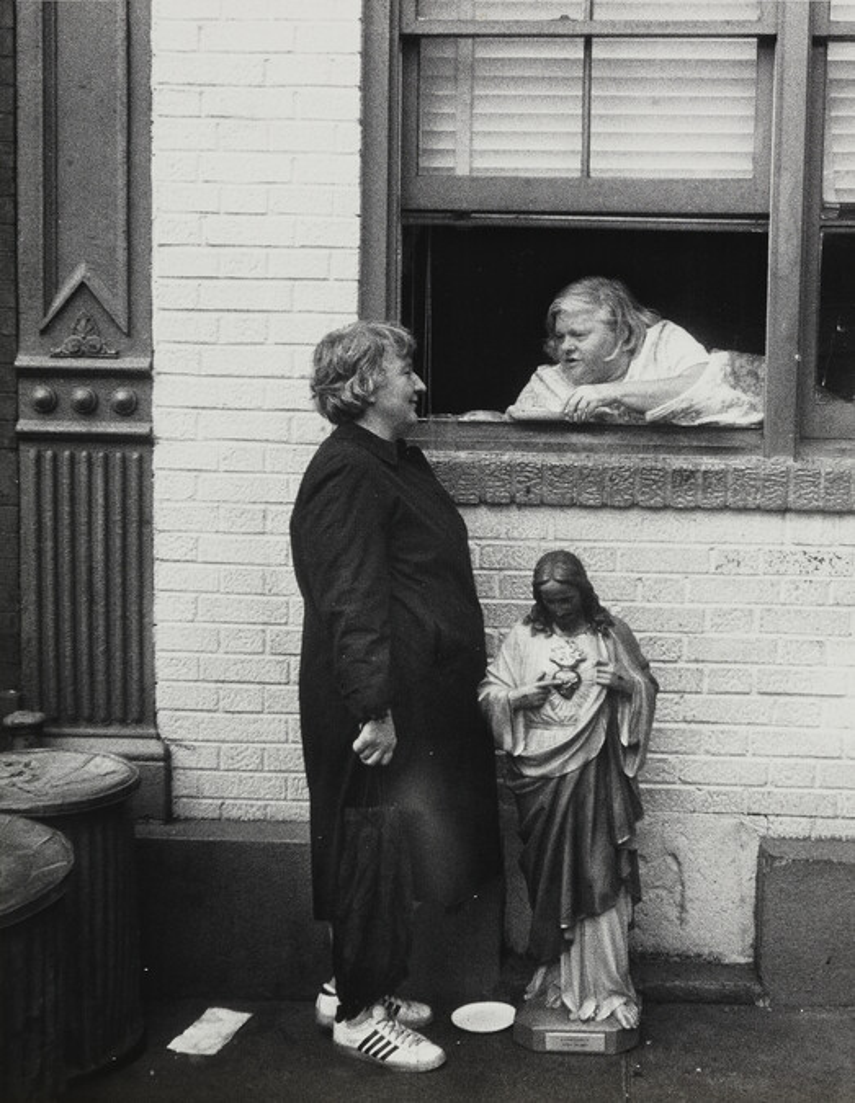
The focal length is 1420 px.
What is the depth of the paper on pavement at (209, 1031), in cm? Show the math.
Edge pixels: (167, 1049), (251, 1014)
Actual size ≈ 27.6 cm
Size in pixels = √((251 − 167)² + (1049 − 1014)²) = 91 px
Distance from the camera = focal length × actual size ÷ size in pixels = 1420 × 27.6 ÷ 91 = 430.7 cm
